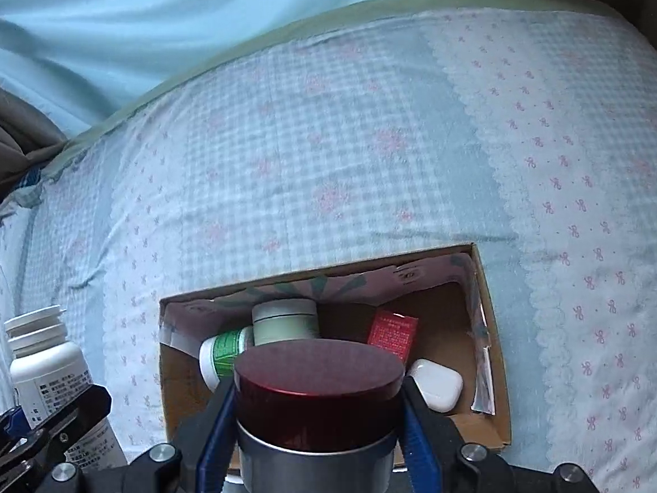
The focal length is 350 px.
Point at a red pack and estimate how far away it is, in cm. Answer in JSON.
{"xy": [394, 335], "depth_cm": 30.6}
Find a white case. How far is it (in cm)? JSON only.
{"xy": [436, 383], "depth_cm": 30.4}
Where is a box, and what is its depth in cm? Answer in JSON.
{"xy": [490, 358], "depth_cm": 23.6}
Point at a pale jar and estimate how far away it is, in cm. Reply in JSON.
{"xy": [286, 321], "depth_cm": 32.2}
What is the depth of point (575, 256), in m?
0.292
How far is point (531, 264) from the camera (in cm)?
31.0
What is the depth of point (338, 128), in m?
0.410
